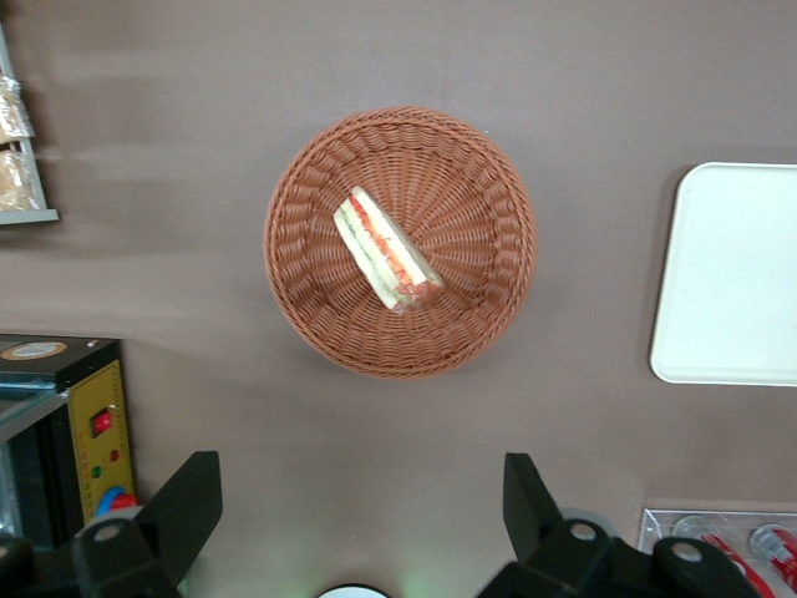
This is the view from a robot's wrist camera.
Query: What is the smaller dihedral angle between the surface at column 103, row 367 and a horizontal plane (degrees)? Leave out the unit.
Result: 89
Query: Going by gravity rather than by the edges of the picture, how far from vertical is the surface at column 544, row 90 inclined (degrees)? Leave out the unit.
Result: 90
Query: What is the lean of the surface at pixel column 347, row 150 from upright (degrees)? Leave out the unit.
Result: 32
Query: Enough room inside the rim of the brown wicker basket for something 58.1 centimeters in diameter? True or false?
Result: false
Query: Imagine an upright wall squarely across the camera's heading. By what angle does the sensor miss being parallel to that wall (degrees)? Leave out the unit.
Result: 77
